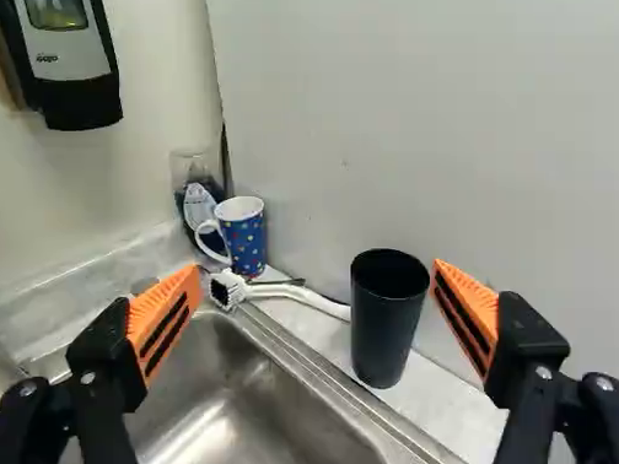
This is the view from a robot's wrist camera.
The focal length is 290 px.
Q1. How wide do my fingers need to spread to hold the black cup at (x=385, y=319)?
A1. 79 mm

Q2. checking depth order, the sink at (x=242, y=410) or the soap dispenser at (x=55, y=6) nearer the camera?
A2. The soap dispenser

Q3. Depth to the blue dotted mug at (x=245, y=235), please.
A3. 520 mm

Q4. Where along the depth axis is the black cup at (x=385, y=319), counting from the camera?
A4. 320 mm

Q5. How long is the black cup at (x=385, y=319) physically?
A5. 182 mm

